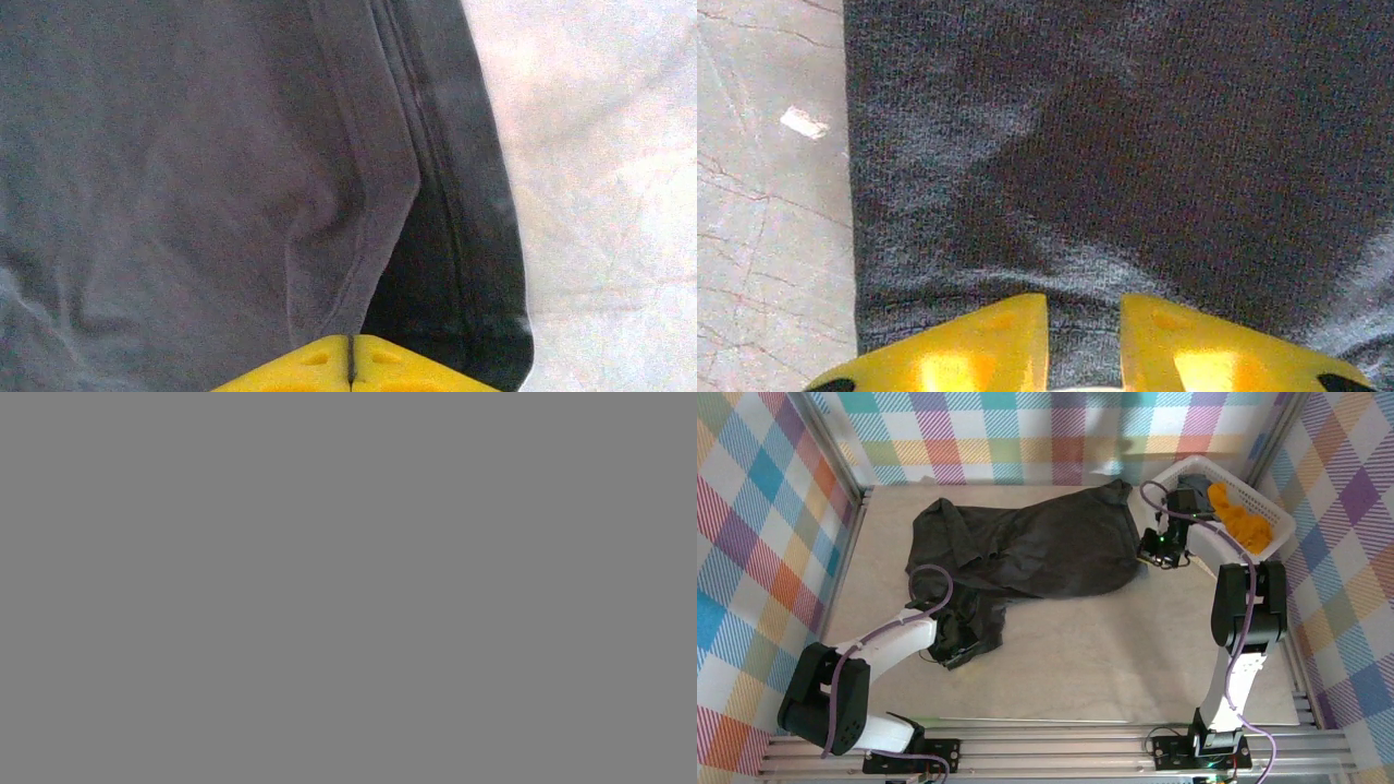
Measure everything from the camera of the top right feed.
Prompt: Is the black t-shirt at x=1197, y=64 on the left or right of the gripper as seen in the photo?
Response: right

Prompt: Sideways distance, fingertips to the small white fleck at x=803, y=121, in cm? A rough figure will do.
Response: left 5 centimetres

